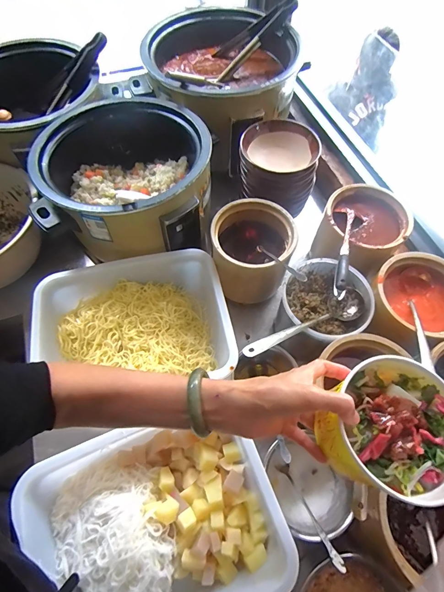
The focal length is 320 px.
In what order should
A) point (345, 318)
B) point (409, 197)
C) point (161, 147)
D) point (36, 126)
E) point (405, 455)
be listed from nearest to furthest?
1. point (405, 455)
2. point (345, 318)
3. point (36, 126)
4. point (161, 147)
5. point (409, 197)

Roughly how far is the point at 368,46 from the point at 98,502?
1.991 meters

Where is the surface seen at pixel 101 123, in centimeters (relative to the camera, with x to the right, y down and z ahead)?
(-26.1, -37.4, 69.6)

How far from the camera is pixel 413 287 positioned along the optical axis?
604 mm

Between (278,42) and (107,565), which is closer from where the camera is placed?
(107,565)

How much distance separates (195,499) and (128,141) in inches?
29.39

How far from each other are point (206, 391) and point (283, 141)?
59.1cm

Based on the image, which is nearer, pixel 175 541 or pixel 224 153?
pixel 175 541

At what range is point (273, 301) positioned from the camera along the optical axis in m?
0.706

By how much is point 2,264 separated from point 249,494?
2.041 ft

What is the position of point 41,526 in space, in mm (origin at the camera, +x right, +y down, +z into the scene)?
(-255, 325, 453)

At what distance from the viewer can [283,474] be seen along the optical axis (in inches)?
21.67

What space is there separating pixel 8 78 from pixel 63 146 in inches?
12.81

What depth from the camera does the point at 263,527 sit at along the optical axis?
48.6cm

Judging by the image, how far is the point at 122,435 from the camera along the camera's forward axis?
1.574 ft

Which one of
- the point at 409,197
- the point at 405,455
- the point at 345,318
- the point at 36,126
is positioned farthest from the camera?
the point at 409,197

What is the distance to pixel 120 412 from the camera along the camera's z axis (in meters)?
0.324

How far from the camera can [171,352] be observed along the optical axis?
612 mm

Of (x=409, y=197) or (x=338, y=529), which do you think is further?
(x=409, y=197)

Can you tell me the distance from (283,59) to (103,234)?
69.3 centimetres

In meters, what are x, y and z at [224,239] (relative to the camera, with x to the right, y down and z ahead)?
(0.006, -0.123, 0.706)

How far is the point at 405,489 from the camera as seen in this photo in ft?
0.939

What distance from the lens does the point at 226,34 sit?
893 mm
